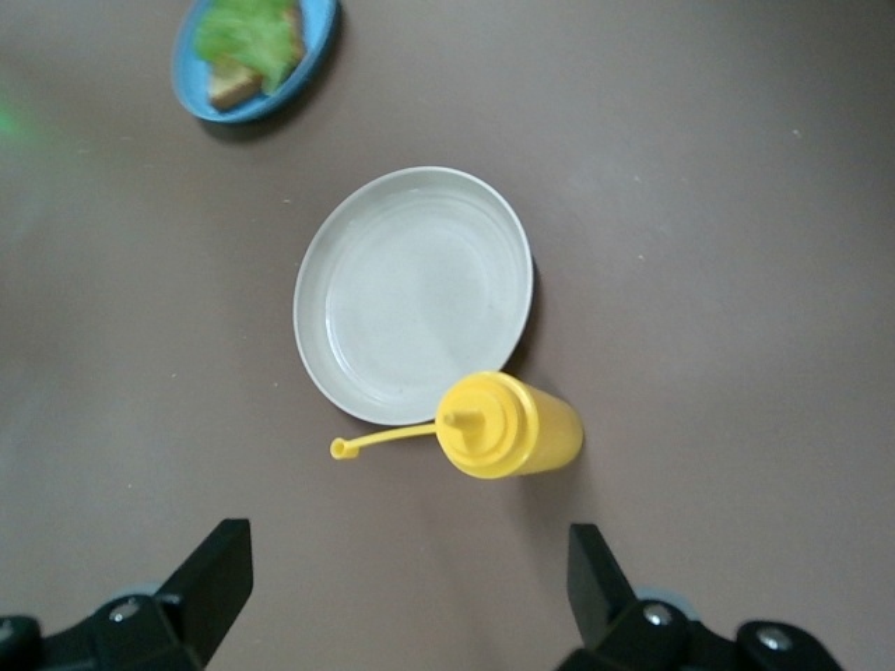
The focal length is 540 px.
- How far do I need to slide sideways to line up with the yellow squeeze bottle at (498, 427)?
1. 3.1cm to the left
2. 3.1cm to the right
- 2
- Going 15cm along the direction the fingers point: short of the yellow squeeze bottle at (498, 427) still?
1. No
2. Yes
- 1
